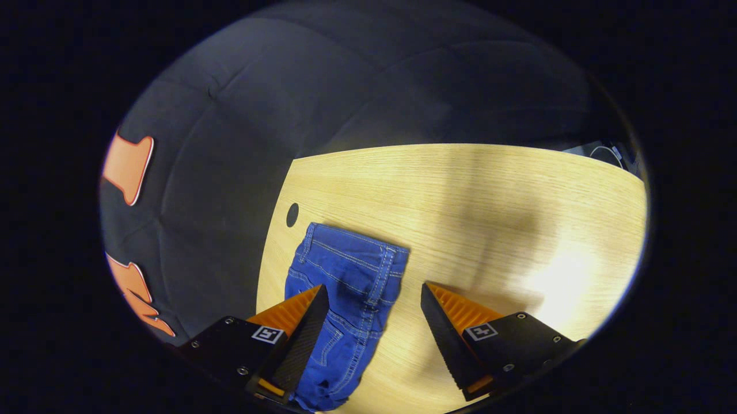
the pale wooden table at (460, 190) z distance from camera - 145 mm
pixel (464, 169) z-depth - 148 mm
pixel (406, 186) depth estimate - 187 mm
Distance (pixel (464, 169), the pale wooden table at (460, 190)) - 23 mm
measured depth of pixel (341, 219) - 243 mm
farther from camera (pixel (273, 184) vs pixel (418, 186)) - pixel (273, 184)
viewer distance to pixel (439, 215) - 152 mm
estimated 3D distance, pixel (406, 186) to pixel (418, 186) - 15 mm
